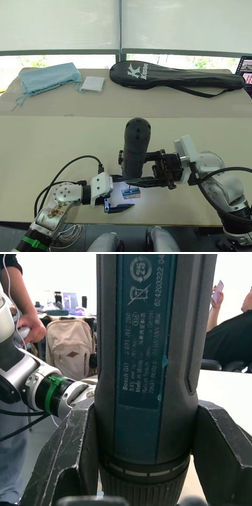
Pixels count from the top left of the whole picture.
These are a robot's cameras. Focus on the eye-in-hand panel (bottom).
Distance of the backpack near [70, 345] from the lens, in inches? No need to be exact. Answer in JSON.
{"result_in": 49}
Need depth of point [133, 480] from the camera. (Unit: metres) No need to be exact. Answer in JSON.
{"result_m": 0.08}
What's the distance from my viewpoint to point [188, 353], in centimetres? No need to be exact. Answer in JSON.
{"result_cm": 7}
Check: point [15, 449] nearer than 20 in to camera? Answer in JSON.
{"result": false}
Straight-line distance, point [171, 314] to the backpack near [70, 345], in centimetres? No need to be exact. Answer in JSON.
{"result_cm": 122}
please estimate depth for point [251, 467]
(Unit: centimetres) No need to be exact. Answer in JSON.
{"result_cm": 6}
